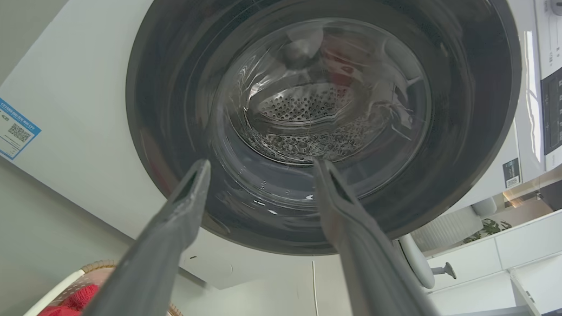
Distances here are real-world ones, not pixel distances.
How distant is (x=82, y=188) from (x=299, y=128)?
0.406 meters

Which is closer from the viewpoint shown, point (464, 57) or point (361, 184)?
point (464, 57)

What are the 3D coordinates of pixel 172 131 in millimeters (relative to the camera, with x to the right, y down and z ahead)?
(-149, -37, 357)

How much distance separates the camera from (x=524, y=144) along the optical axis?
1.278 feet

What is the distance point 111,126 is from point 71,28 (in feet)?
0.440

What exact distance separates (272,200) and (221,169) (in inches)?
4.31

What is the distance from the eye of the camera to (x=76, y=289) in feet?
1.070

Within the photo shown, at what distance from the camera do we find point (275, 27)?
0.303m

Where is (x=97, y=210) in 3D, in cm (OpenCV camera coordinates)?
(-35.9, 10.3, 48.7)

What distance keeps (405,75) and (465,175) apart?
0.176 m

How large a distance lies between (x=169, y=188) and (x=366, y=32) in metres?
0.342

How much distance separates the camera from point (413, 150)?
0.405m

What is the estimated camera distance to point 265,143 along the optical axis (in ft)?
1.442

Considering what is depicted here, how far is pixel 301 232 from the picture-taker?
48.0 cm

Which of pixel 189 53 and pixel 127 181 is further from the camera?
pixel 127 181

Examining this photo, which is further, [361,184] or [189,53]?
[361,184]

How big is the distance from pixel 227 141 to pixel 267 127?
6.8 centimetres

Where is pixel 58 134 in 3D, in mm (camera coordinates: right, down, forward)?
(-349, -37, 382)

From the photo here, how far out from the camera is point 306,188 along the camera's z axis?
47.8 centimetres

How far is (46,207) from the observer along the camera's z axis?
1.427ft

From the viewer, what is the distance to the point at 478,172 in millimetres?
388
